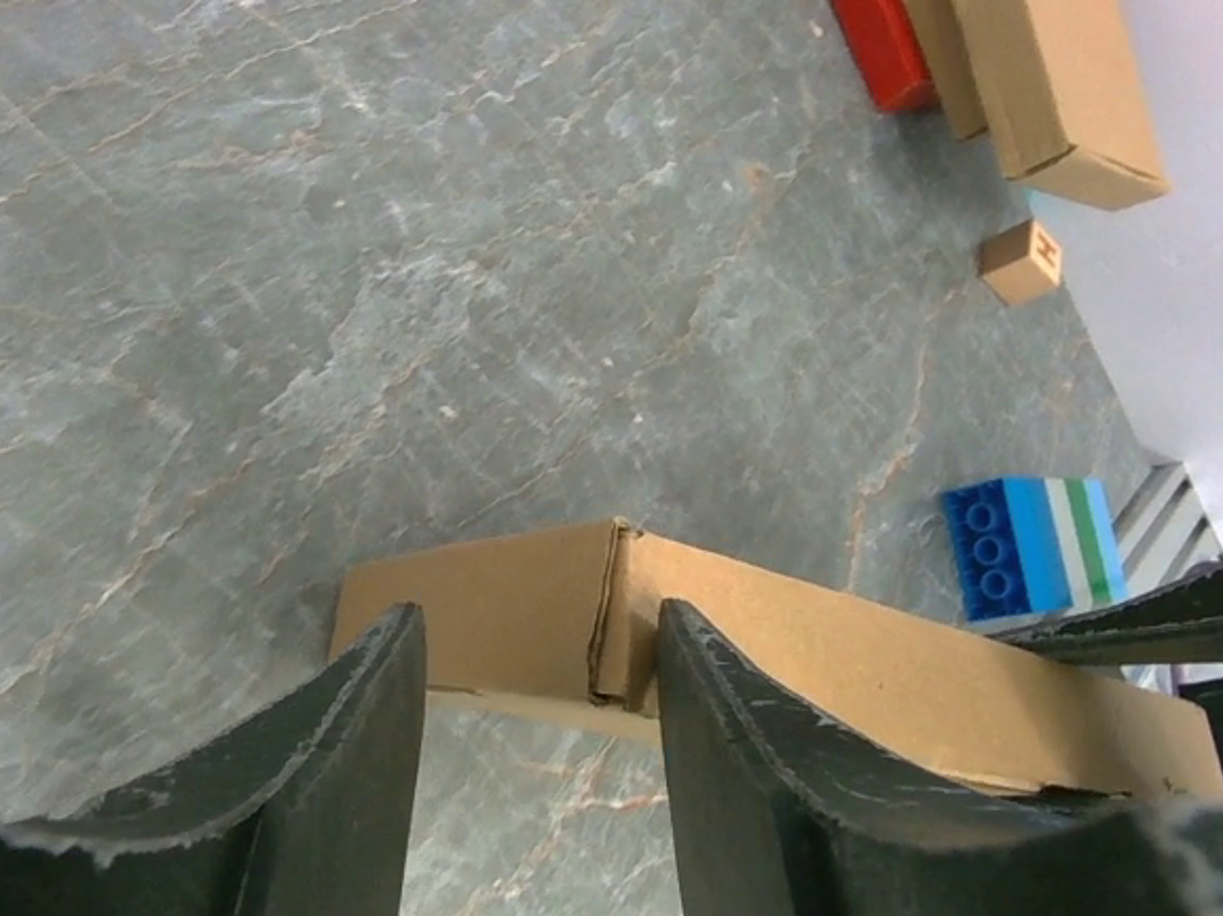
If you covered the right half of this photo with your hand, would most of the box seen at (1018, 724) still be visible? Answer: no
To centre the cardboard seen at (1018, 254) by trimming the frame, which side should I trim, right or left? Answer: left
